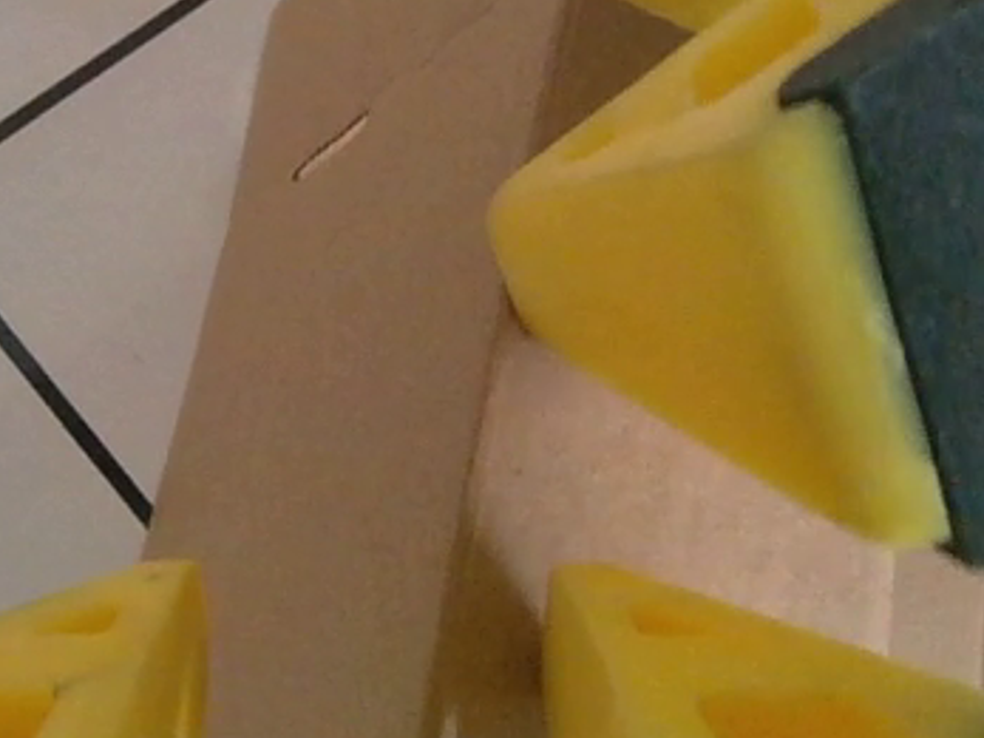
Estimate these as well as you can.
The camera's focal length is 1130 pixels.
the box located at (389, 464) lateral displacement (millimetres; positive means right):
2
